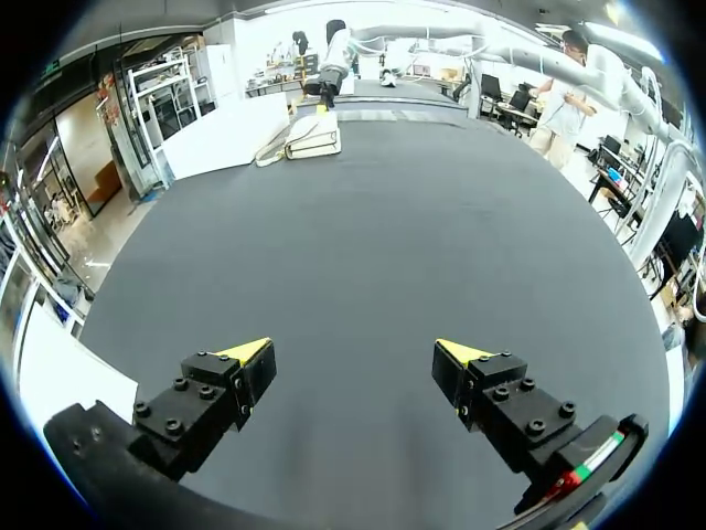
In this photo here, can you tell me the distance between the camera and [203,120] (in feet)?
1.940

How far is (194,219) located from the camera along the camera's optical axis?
0.411 metres

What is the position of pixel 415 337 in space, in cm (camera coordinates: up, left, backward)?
(-8.0, -6.8, -23.8)

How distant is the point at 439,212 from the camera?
37.6 cm

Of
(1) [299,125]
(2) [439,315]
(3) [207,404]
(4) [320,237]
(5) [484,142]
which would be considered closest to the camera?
(3) [207,404]

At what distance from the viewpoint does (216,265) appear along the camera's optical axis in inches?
12.61

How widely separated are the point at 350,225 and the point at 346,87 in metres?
1.492

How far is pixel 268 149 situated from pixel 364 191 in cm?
40.7

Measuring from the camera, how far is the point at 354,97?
3.914ft

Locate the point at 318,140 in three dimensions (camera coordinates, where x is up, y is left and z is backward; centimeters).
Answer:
(31.0, 8.6, -52.9)

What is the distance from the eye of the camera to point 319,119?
570mm

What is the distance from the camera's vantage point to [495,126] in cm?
83.4

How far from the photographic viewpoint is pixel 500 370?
63 mm

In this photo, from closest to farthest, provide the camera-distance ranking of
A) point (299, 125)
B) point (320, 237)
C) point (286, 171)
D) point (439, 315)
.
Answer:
1. point (439, 315)
2. point (320, 237)
3. point (286, 171)
4. point (299, 125)

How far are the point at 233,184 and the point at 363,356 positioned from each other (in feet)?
1.605

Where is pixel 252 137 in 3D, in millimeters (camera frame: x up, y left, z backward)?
(351, 280, -541)

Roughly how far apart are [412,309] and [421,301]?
17 millimetres

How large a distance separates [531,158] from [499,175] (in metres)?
0.320

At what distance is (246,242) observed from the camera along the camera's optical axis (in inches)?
13.77

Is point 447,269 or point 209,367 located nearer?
point 209,367

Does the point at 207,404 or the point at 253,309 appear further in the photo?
the point at 253,309

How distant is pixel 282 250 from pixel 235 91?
18.033ft
